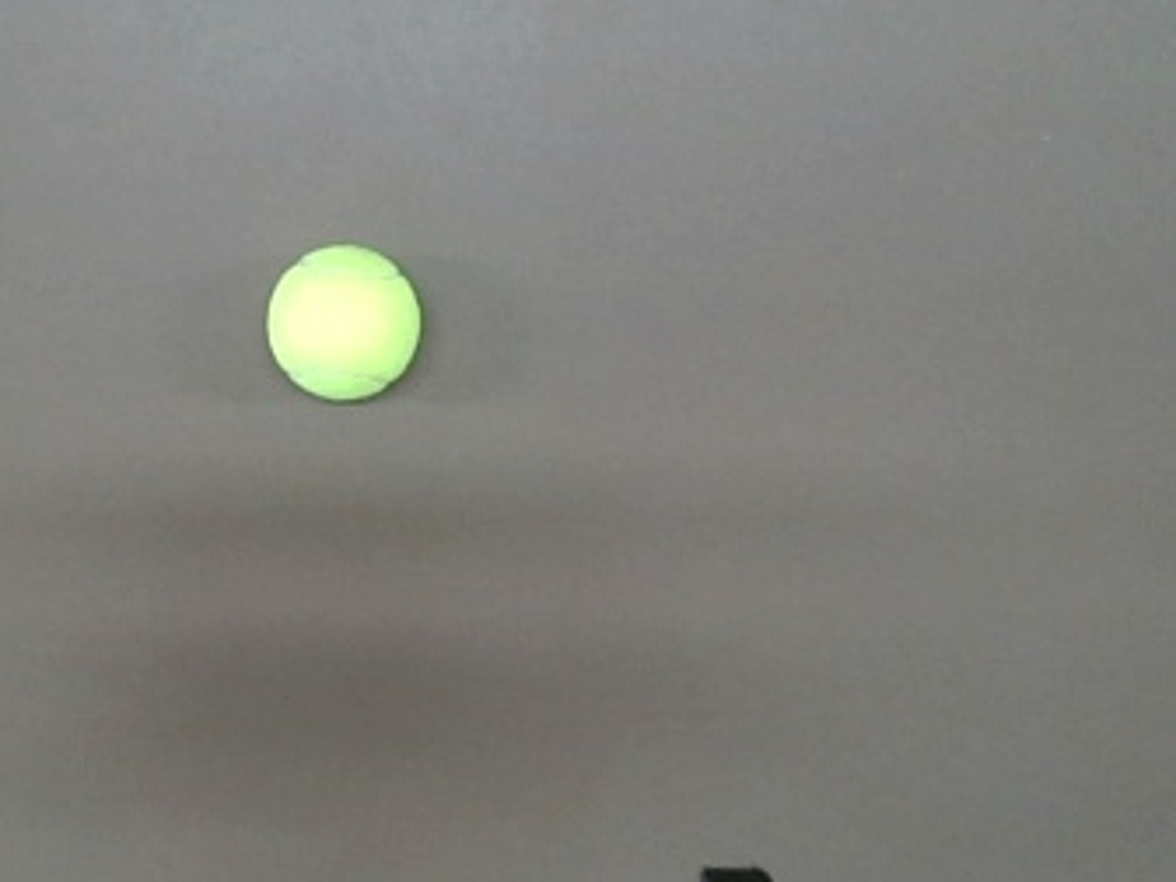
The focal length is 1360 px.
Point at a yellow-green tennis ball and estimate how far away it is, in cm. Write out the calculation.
Position in the image: (344, 309)
Opposite edges: (301, 259), (386, 387)
Size in pixels = sqrt((386 - 301)^2 + (387 - 259)^2) = 154 px
True size ≈ 6.6 cm
Distance = focal length * true size / size in pixels = 1360 * 6.6 / 154 = 58.3 cm
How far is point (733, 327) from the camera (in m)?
0.613
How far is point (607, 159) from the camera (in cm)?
60.3
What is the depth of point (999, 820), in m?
0.645
